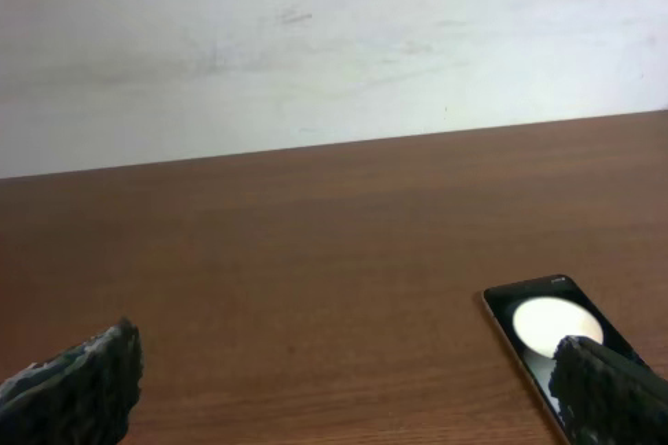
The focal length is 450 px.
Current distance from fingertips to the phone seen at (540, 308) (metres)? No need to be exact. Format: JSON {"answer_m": 0.27}
